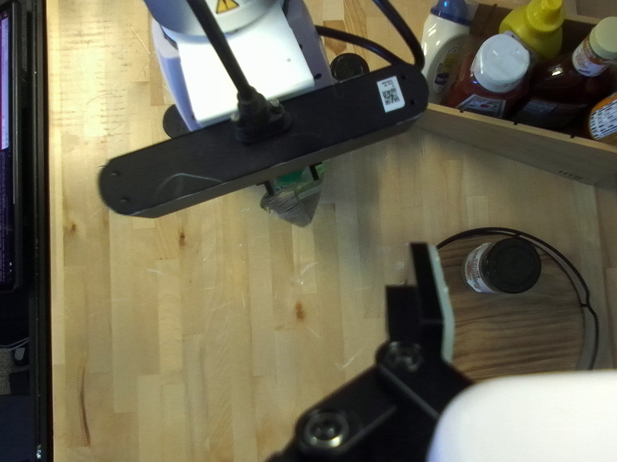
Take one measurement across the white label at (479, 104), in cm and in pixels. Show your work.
True size ≈ 4.8 cm
Opposite edges: (462, 101), (504, 109)
Apparent size = √((504 − 462)² + (109 − 101)²) = 43 px
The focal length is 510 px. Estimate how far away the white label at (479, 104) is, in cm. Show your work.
Distance from the camera = focal length × true size / apparent size = 510 × 4.8 / 43 = 56.9 cm
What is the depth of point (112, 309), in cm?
63.0
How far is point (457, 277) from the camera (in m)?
0.625
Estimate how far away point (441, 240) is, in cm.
65.0
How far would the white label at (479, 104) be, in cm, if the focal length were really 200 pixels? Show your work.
Distance from the camera = focal length × true size / apparent size = 200 × 4.8 / 43 = 22.3 cm
